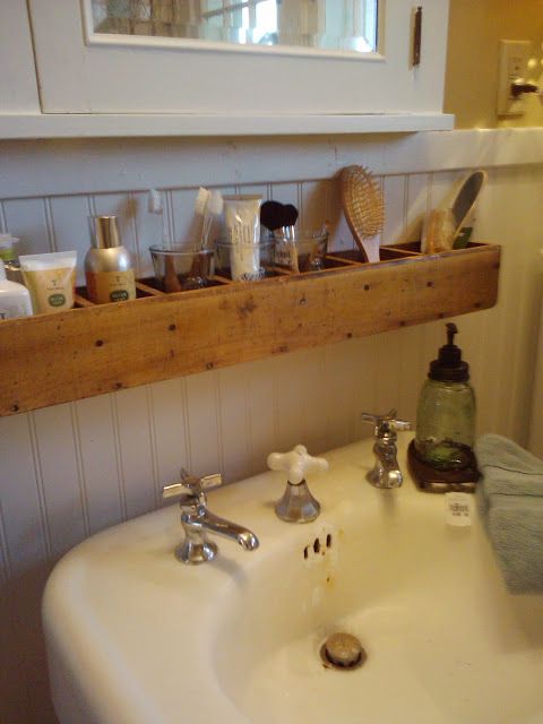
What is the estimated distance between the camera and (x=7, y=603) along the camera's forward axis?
2.55 feet

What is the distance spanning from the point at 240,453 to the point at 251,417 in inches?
2.1

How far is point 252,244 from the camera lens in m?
0.74

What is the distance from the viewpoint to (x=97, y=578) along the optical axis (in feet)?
2.23

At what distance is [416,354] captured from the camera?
1.05 meters

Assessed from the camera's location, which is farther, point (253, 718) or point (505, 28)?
point (505, 28)

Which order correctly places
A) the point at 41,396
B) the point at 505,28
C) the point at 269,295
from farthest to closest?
the point at 505,28, the point at 269,295, the point at 41,396

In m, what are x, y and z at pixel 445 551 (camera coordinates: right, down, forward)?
(0.22, 0.25, 0.83)

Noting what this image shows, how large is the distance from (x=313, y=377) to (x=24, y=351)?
1.55ft

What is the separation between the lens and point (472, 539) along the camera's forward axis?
31.9 inches

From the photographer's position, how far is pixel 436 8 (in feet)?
2.56

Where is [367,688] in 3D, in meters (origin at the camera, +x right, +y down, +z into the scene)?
(0.11, 0.37, 0.73)

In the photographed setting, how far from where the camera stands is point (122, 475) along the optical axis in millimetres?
817

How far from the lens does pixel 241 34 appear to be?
672 millimetres

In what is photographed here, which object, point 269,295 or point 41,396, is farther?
point 269,295

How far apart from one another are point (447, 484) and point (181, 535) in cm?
35

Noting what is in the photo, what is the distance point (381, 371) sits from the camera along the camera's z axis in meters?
1.02

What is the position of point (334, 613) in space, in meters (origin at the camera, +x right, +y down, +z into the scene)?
(0.08, 0.32, 0.82)

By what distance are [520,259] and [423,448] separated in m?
0.45

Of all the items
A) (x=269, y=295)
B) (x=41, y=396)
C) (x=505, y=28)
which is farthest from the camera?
(x=505, y=28)

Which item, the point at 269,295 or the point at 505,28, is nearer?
the point at 269,295

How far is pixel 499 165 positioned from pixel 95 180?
69 cm

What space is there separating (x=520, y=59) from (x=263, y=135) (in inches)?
23.1
